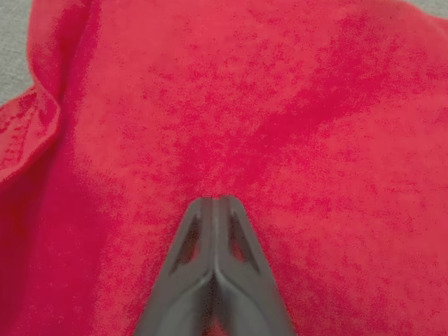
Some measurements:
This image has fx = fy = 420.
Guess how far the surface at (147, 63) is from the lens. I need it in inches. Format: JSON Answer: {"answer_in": 5.2}
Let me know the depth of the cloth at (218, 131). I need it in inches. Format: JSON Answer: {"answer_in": 4.9}
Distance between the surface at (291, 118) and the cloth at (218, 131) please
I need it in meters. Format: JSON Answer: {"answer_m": 0.021}
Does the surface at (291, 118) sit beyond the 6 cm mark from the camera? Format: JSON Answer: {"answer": true}
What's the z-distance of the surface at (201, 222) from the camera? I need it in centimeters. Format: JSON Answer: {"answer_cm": 9.6}
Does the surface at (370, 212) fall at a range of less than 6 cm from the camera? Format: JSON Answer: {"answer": false}
